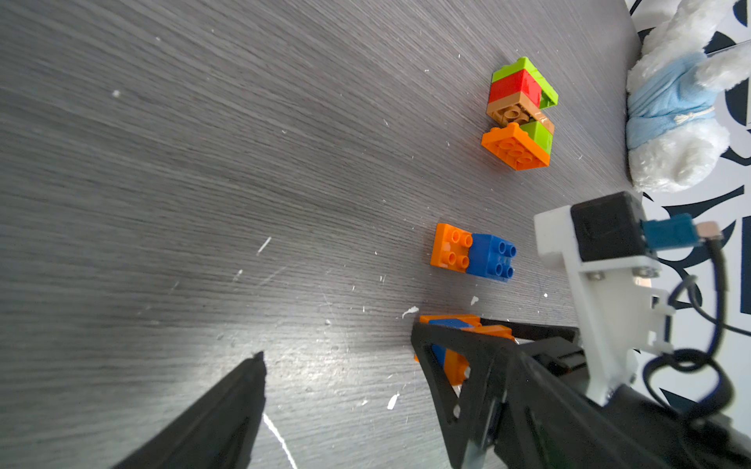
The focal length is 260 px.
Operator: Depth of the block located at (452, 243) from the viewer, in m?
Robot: Approx. 0.205 meters
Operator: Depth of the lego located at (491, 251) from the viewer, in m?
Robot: Approx. 0.203 meters
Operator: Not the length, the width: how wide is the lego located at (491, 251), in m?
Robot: Approx. 0.035 meters
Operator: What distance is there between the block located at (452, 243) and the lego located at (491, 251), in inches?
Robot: Approx. 1.2 inches
